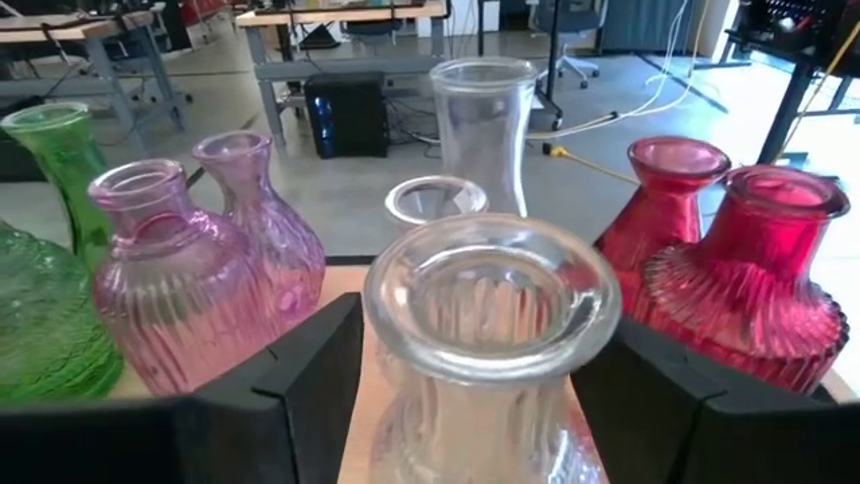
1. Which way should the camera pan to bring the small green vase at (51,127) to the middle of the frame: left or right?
left
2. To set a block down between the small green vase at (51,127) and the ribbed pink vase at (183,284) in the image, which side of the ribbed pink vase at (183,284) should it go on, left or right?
left
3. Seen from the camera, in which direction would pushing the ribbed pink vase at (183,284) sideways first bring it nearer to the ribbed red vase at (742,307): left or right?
right
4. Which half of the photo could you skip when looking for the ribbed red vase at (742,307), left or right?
left
